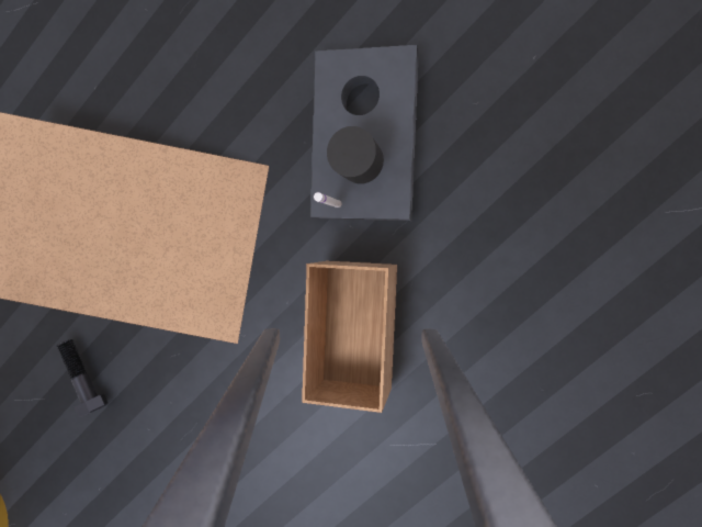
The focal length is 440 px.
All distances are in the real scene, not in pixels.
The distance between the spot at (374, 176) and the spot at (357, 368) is 12.8 centimetres.
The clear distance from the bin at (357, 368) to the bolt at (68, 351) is 17.2 centimetres.
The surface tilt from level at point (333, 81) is 0 deg.
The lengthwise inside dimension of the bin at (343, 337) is 8.0 centimetres.
